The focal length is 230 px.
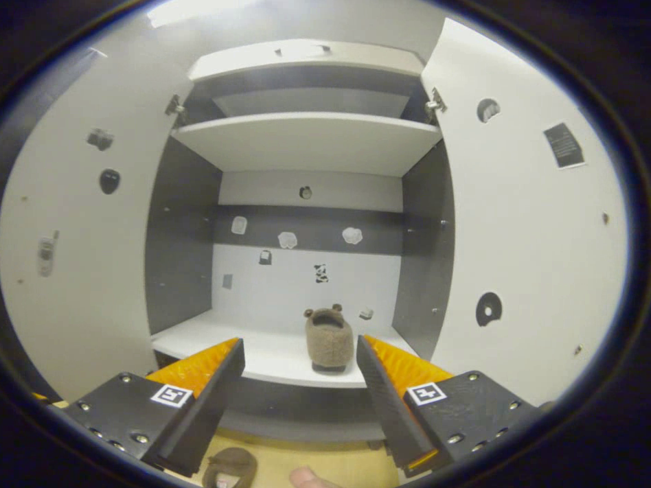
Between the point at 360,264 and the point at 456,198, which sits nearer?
the point at 456,198

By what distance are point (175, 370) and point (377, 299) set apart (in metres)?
0.515

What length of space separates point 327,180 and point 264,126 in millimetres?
260

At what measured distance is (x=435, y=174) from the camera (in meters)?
0.346

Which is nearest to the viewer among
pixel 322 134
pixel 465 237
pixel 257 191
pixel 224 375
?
pixel 224 375

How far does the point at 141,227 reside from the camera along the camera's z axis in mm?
255

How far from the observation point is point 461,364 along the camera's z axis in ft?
0.605

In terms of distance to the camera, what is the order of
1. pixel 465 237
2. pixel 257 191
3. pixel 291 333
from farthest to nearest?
pixel 257 191
pixel 291 333
pixel 465 237

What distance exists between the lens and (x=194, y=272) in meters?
0.454

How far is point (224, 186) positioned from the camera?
0.551m

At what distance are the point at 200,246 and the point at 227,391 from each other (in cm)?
47.0

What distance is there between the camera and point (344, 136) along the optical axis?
0.370 m

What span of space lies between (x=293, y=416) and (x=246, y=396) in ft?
0.437

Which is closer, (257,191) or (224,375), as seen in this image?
(224,375)

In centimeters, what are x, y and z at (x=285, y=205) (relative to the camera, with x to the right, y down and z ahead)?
(-10.3, -11.4, 55.6)

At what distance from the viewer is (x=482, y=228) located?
202mm

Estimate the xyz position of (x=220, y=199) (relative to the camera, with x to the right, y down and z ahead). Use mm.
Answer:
(-290, -144, 552)

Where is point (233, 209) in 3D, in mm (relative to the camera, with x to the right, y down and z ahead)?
(-248, -108, 552)

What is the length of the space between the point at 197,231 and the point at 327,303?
0.379 meters

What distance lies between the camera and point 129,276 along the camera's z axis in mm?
229

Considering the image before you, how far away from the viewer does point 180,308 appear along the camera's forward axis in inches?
15.53

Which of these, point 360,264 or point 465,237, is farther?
point 360,264

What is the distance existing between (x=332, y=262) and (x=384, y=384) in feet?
1.513
